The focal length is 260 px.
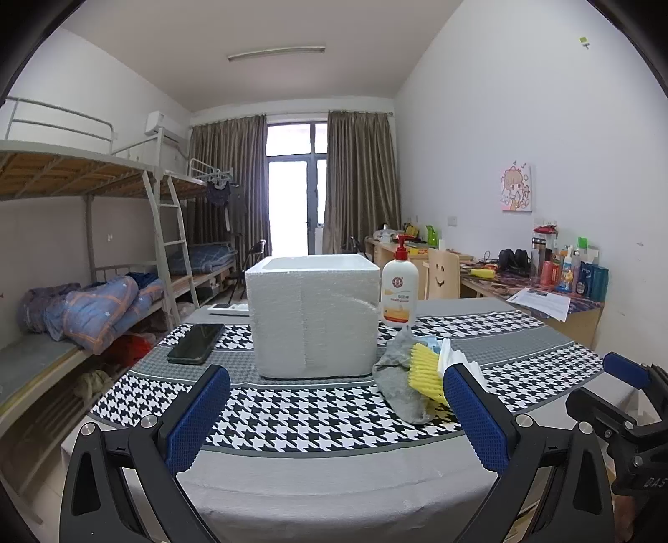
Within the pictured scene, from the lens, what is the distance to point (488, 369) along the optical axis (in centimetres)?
35.7

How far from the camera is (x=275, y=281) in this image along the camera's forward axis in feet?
1.053

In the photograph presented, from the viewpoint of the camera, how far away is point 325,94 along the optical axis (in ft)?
10.466

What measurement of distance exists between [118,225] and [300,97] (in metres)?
3.263

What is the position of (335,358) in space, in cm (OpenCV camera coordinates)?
(0.0, 9.5, 35.7)

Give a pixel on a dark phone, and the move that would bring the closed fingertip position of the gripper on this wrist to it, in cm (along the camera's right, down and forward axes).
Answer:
(196, 343), offset (-26.8, 6.5, 30.7)

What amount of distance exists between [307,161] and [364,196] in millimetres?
1072

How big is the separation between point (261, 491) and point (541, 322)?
2.344 ft

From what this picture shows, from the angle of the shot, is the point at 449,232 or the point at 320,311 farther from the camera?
the point at 449,232

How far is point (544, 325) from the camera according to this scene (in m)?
0.501

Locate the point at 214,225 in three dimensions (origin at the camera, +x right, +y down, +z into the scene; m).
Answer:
(-1.874, -1.018, 3.580)

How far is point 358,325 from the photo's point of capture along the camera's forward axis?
346 millimetres

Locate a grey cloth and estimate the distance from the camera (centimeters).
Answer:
(398, 386), 30.5 centimeters

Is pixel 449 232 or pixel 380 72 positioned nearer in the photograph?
pixel 449 232

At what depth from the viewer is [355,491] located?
0.179 metres

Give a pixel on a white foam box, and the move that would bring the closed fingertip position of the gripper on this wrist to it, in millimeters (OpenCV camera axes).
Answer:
(315, 315), offset (-26, -3, 206)

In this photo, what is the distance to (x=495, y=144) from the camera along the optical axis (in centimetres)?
131.1

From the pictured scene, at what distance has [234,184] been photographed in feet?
10.864

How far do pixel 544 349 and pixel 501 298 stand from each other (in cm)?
39.9

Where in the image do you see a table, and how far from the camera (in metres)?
(334,480), 0.193 metres

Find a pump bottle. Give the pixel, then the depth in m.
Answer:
[398,292], 0.520 m

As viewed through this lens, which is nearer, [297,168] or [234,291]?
[234,291]
